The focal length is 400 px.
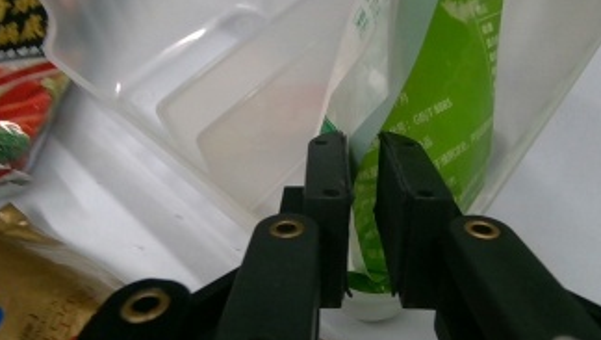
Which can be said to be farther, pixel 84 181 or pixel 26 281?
pixel 84 181

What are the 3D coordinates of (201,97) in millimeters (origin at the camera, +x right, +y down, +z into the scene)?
(-40, -30, 167)

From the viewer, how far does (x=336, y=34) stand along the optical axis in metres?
0.18

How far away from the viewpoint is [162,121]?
0.529 ft

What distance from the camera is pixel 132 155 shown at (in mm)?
230

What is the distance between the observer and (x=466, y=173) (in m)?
0.12

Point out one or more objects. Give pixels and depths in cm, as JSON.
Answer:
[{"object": "pouch", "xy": [451, 88], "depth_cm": 12.6}, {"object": "container", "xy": [119, 13], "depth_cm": 23.9}]

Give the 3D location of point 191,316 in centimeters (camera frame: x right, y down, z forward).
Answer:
(-1.6, 2.1, 6.1)

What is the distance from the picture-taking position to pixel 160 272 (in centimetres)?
18.8

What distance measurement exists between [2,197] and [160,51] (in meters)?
0.12

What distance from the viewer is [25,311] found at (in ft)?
0.50

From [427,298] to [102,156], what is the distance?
206 millimetres

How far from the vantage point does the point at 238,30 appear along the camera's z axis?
279 millimetres

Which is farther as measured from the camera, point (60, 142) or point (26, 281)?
point (60, 142)

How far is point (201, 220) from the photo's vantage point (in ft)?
0.66

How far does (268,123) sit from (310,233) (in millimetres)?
107

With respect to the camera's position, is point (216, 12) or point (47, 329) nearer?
point (47, 329)

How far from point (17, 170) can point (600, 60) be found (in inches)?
12.73
